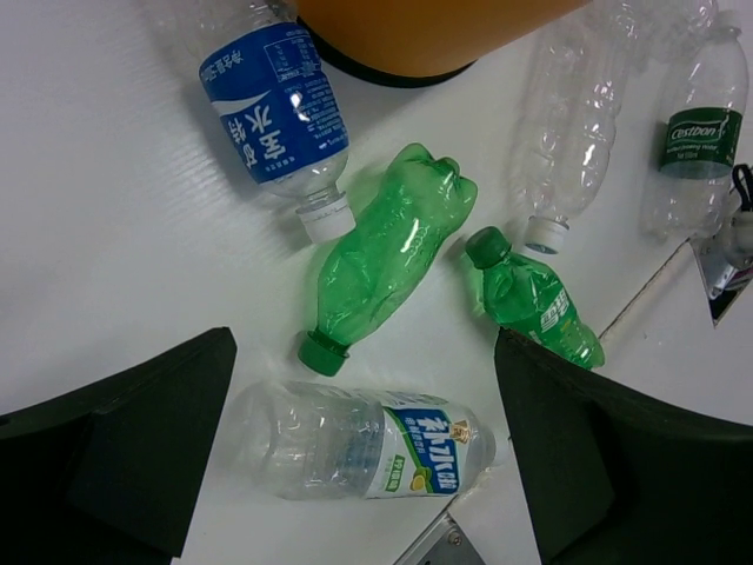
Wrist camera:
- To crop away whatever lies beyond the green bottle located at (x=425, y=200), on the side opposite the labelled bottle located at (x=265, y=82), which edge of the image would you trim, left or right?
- right
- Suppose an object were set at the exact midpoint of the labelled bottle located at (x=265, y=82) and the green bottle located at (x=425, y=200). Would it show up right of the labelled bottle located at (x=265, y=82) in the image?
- yes
